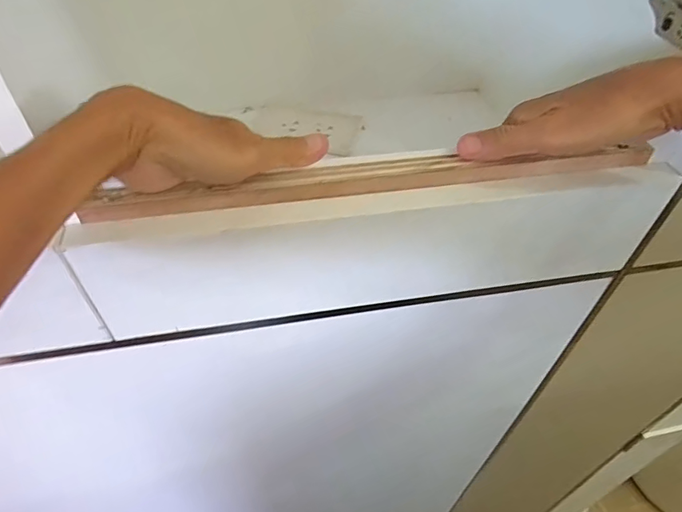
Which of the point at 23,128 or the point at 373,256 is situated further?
the point at 373,256

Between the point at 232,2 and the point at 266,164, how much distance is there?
367 millimetres

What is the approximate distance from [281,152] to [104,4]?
0.393 metres

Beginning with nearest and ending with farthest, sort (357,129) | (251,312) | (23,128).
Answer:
(23,128), (251,312), (357,129)

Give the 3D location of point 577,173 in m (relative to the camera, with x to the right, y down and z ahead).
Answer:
(0.174, -0.061, 0.337)

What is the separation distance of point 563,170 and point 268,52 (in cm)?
38.7

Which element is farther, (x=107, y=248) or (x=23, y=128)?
(x=107, y=248)

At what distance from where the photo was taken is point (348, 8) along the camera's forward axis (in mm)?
526

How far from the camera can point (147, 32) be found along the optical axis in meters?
0.543

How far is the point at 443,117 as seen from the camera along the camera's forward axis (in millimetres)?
549

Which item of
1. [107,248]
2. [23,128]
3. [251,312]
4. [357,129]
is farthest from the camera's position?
[357,129]

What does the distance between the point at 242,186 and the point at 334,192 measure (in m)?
0.062

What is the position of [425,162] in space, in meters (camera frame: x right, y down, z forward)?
(0.061, -0.067, 0.326)

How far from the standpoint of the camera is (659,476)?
130.0 centimetres

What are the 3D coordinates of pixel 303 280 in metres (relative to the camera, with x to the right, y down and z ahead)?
(-0.032, 0.021, 0.391)

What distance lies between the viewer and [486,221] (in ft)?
1.221

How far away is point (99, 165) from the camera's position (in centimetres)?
23.1

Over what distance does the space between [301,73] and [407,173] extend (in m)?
0.314

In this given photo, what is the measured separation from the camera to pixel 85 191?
22.7 centimetres

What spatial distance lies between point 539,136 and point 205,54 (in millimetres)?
434

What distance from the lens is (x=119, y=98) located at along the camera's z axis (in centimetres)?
24.3

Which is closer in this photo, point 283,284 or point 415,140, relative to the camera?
point 283,284

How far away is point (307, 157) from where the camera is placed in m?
0.307
